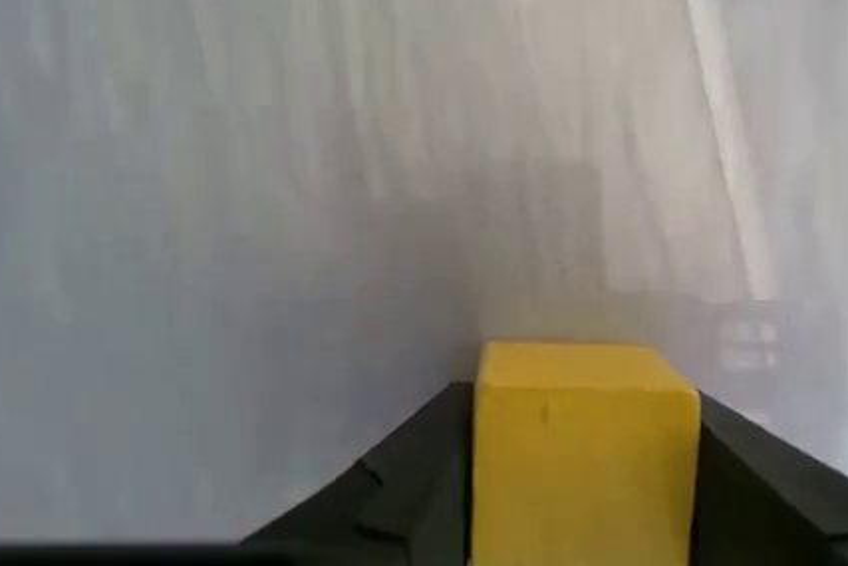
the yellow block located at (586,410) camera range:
8 cm.
